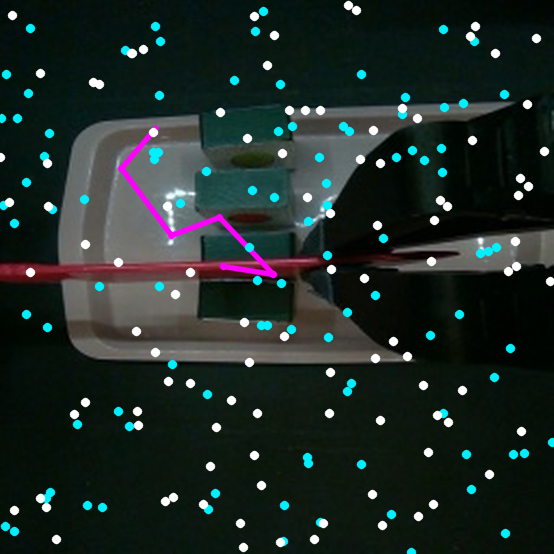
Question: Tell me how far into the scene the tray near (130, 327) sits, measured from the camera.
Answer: 249mm

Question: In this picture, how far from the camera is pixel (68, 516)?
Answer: 244mm

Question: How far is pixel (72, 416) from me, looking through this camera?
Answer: 249mm

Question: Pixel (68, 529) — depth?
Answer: 243mm

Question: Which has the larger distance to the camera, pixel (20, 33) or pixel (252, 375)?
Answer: pixel (20, 33)

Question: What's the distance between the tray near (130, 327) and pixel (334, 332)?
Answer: 111mm

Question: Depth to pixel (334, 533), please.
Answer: 225mm

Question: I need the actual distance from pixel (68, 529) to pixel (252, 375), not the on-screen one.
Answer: 151mm

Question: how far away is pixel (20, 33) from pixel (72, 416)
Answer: 318mm

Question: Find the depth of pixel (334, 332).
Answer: 238mm

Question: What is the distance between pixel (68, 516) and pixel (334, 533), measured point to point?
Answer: 144mm

